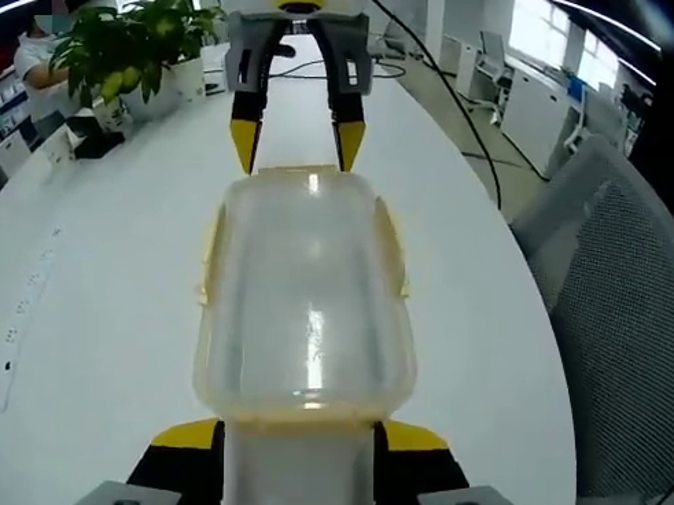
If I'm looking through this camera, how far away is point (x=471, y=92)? Roughly 286.4 cm
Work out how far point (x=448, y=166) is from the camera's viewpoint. Roughly 37.9 cm
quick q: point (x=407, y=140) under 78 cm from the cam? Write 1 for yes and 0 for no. 1
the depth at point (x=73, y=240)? Roughly 26.3 cm
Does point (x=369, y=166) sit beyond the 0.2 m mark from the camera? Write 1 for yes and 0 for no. 1
